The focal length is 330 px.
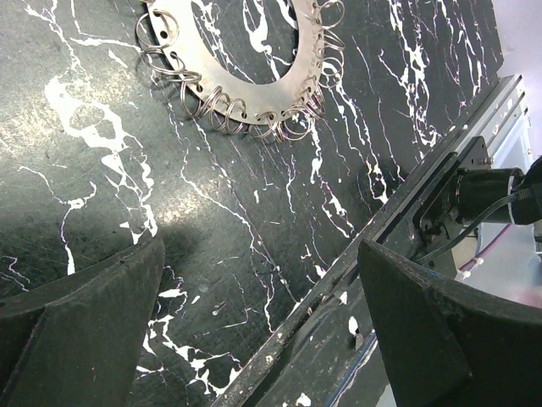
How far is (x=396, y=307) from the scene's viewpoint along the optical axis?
0.353 ft

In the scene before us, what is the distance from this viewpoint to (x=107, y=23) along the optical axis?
0.170 meters

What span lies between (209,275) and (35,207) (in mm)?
100

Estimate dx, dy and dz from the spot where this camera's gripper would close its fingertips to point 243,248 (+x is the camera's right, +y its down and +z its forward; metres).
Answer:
(-0.012, 0.010, 0.072)

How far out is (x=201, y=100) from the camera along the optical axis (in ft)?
0.654

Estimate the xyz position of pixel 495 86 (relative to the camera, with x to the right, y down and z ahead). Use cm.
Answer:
(35.4, -18.4, 50.1)

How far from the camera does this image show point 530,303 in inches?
23.31

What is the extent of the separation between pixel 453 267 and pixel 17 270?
0.437 m

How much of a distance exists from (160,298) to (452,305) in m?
0.155

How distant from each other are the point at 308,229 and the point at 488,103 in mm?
409

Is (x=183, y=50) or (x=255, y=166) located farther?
(x=255, y=166)

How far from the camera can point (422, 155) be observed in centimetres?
36.0

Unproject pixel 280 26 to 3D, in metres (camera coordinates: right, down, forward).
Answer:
(0.012, -0.130, 0.239)

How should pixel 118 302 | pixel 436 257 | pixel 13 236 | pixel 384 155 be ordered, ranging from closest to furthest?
pixel 118 302, pixel 13 236, pixel 384 155, pixel 436 257

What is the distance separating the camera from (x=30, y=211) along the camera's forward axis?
0.495 feet

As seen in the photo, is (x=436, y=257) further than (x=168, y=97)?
Yes

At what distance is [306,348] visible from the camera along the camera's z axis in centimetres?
26.4

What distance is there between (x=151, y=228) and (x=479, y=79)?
1.593 feet

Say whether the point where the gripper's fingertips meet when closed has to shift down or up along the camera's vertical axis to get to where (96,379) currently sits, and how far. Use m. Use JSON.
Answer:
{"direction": "down", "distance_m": 0.029}

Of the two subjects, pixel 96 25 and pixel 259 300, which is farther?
pixel 259 300

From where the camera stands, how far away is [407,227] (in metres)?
0.349

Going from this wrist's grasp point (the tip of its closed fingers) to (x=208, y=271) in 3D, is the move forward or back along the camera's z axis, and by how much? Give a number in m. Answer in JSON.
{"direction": "forward", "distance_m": 0.057}

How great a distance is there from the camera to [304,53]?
0.812 feet

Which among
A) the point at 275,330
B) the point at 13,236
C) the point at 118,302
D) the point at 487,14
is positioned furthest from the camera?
the point at 487,14

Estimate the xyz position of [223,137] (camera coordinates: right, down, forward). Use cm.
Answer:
(-2.6, -4.3, 21.1)

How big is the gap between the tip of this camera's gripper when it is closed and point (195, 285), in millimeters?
72

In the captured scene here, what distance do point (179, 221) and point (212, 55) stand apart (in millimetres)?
105
